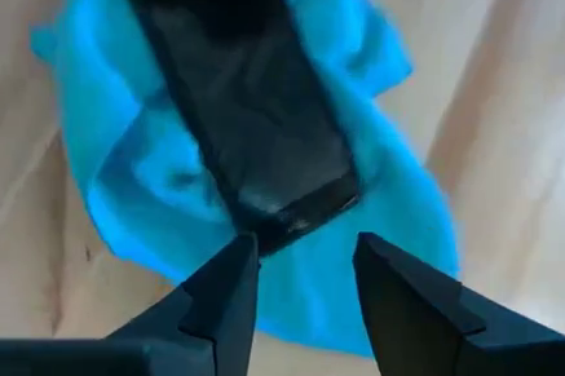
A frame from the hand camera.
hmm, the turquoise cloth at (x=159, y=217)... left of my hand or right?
Should be left.

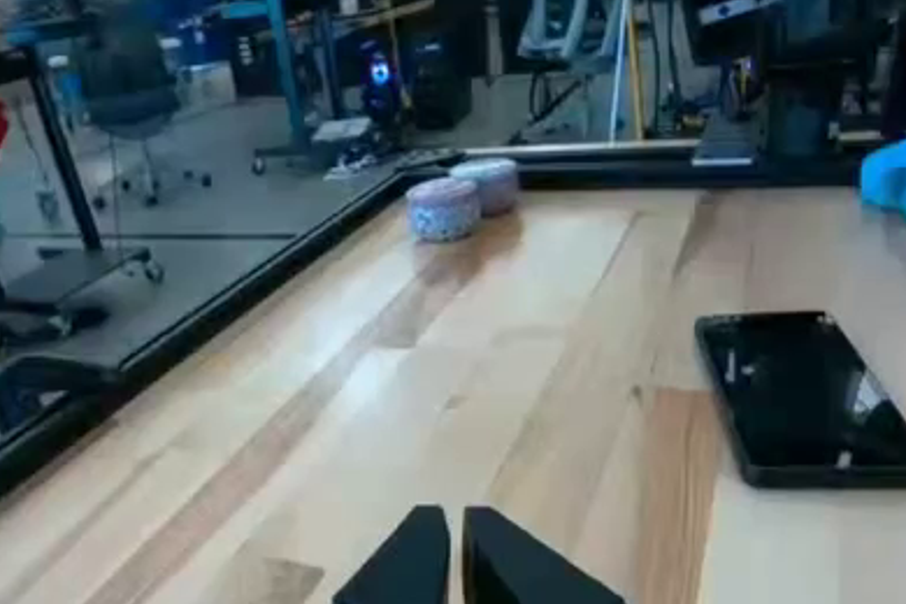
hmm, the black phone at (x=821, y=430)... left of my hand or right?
Should be right.

